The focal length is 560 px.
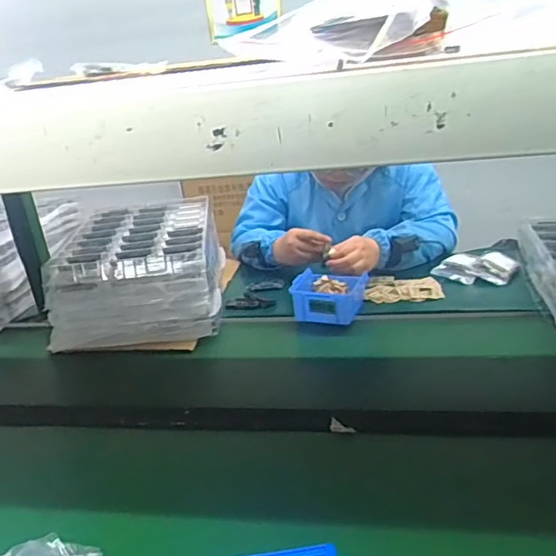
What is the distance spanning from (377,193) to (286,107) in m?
1.049

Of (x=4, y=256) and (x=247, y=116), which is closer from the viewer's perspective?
(x=247, y=116)

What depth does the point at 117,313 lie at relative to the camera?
999 mm

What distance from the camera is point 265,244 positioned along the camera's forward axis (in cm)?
123.4

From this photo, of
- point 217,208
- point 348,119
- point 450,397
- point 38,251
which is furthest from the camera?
point 217,208

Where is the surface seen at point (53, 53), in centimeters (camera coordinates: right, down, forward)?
(-82.2, -82.1, 208.5)

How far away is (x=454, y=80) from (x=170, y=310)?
78.1 centimetres

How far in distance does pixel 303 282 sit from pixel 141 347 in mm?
328

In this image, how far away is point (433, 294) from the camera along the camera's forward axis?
3.531 feet

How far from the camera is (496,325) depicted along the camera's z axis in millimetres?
984

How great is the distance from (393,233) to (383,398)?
41.1 cm

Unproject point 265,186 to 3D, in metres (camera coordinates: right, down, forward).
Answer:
(-0.031, -0.223, 1.396)

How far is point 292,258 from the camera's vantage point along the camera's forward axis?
3.875 feet

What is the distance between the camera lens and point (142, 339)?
101.6 cm

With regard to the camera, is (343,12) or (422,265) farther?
(422,265)

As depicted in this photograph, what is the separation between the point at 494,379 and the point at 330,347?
275mm

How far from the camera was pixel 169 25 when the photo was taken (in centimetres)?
204.8

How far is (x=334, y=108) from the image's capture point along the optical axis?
0.306m

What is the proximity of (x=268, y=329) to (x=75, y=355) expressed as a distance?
1.216 ft

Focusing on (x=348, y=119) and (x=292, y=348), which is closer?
(x=348, y=119)

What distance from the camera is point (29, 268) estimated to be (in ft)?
3.592

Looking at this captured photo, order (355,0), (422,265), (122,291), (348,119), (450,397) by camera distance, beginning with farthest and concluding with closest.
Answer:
(422,265) → (122,291) → (450,397) → (355,0) → (348,119)

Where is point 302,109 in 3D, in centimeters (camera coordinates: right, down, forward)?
(1.3, -9.0, 31.0)
